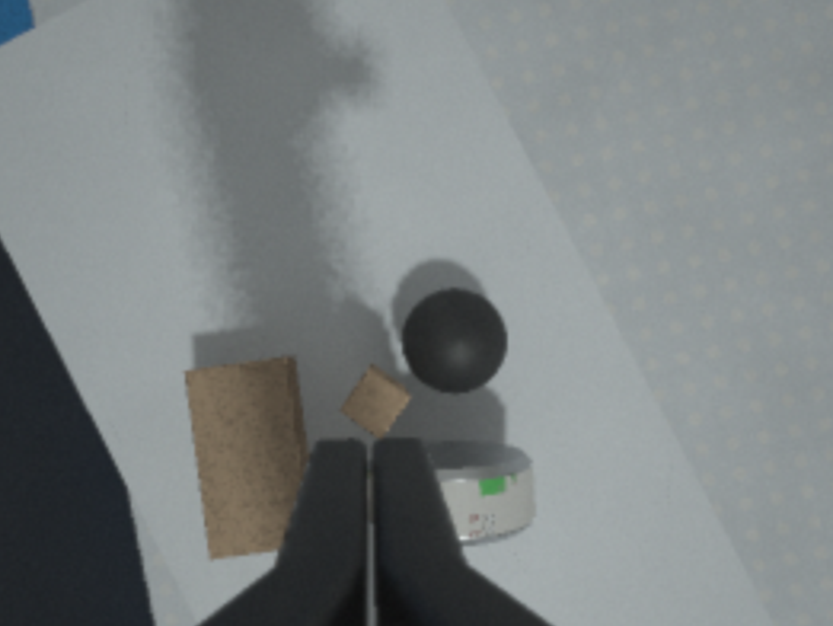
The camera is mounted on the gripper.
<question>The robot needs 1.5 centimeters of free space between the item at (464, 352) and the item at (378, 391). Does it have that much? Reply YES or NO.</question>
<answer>NO</answer>
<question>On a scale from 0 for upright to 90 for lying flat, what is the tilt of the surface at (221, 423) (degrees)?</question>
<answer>90 deg</answer>
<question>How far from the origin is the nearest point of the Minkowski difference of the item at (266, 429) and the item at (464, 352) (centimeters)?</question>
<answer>6.2 centimeters</answer>
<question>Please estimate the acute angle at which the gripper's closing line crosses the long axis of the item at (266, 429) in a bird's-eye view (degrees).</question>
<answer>83 deg</answer>
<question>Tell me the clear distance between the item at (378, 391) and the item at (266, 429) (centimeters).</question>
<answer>2.7 centimeters</answer>
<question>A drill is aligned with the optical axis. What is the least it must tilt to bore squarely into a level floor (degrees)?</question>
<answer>4 deg</answer>
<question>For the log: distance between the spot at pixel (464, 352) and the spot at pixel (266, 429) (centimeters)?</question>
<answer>11.1 centimeters</answer>
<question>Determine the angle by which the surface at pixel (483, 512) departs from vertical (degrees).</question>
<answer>75 deg</answer>
